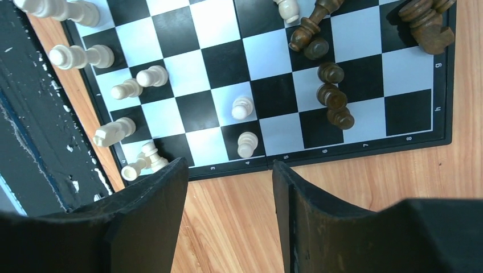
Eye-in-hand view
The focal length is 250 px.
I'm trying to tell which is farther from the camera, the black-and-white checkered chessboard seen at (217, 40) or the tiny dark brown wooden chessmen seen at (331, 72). The black-and-white checkered chessboard.
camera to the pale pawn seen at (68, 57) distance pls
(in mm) Approx. 157 millimetres.
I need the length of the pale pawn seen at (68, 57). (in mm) Approx. 47 millimetres.
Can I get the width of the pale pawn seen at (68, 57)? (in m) Approx. 0.014 metres.
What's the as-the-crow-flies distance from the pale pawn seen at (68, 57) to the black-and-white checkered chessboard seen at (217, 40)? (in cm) Approx. 10.0 centimetres.
